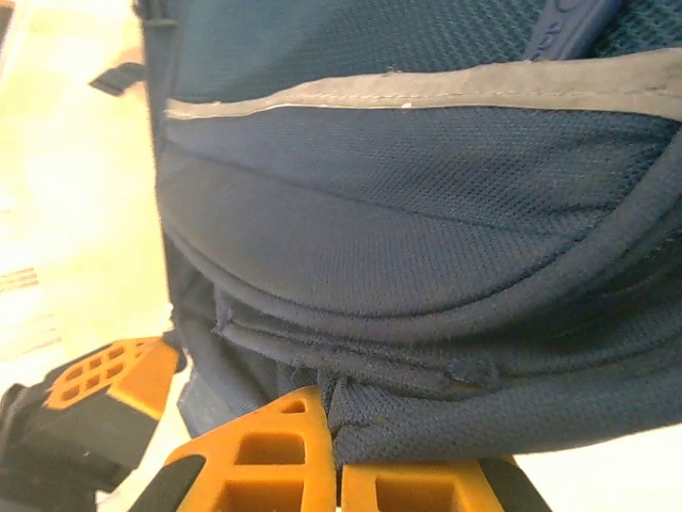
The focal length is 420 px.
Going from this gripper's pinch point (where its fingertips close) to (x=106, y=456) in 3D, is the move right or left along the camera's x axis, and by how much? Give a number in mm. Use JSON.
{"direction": "left", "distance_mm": 128}

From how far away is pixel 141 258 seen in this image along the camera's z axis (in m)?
0.437

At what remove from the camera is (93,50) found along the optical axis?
1.294ft

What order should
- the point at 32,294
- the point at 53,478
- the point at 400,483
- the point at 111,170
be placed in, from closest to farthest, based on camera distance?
1. the point at 400,483
2. the point at 53,478
3. the point at 111,170
4. the point at 32,294

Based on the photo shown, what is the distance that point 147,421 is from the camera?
0.232m

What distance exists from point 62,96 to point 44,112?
65 mm

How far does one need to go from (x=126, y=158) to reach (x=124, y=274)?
13.9cm

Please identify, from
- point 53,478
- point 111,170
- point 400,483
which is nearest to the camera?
point 400,483

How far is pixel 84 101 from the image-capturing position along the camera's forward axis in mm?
431

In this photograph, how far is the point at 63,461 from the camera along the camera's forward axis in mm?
222

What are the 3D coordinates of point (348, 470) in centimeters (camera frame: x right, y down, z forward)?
(0.1, 3.1, 6.0)

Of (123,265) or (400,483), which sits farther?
(123,265)

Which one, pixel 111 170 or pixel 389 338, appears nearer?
pixel 389 338

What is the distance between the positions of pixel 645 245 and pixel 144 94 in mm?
390

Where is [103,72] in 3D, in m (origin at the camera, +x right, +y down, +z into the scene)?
(-0.220, -0.170, 0.390)

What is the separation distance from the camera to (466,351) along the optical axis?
0.229ft

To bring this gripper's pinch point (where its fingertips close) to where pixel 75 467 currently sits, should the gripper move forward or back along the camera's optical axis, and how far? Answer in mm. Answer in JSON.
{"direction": "forward", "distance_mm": 132}

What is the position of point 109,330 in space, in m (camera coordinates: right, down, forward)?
(-0.298, 0.100, 0.542)

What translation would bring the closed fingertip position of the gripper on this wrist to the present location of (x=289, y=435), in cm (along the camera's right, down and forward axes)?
(-0.9, -0.3, -2.3)

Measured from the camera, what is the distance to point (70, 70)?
17.01 inches

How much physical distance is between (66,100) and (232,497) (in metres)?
0.528

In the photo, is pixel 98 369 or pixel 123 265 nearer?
pixel 98 369

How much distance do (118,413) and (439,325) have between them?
21.7cm

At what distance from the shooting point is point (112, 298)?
511 mm

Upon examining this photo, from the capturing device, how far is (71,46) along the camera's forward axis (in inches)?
16.44

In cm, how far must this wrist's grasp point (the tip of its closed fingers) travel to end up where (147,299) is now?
41.3

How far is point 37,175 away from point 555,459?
2.176ft
